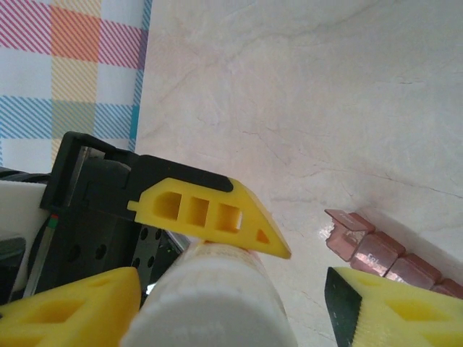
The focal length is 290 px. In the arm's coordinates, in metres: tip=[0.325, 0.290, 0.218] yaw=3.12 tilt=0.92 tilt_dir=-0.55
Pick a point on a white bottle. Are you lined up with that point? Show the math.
White bottle: at (210, 307)
Going straight down, the gripper lands at: (281, 262)
Gap right in the picture ≈ 0.023 m, after correcting for the viewing angle (in raw pixels, the point is left of the landing spot)
Gap up in the picture ≈ 0.008 m, after correcting for the viewing angle (in raw pixels, the point is below the landing spot)
Picture right, in the arm's axes = (cos(yaw), sin(yaw)) = (cos(3.12), sin(3.12)) = (-1.000, 0.022)
Picture up, in the arm's axes = (-sin(yaw), cos(yaw)) = (-0.022, -1.000)
Move = gap right * picture right + gap up * picture up = 0.023 * (-1.000, 0.022) + 0.008 * (-0.022, -1.000) = (-0.023, -0.007) m
Goal = tip + move = (0.325, 0.290) + (-0.023, -0.007) = (0.302, 0.283) m
Length of the move = sqrt((-0.023)^2 + (-0.007)^2) = 0.024 m
Lined up (within 0.02 m)? 0.024 >= 0.02, so no
